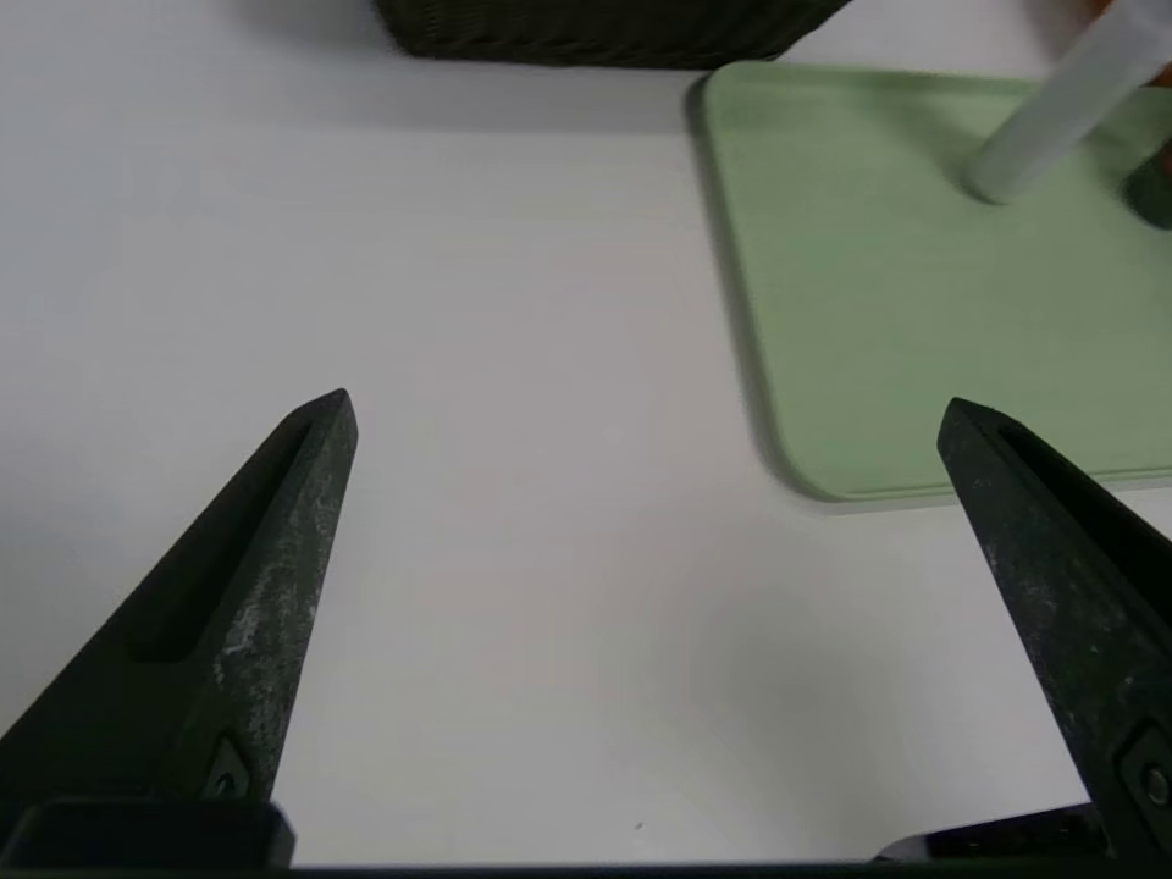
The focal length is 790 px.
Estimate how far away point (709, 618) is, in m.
0.343
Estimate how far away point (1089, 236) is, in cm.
47.1
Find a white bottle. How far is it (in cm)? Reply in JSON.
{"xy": [1131, 44], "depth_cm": 36.4}
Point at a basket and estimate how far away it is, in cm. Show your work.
Position in the image: (615, 40)
Endpoints: (392, 34), (805, 34)
Span in the image = 805 − 392 = 413 px
True span ≈ 22.5 cm
Distance from the camera = focal length × true span ÷ span in the image = 790 × 22.5 ÷ 413 = 43.0 cm
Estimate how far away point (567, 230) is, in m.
0.403
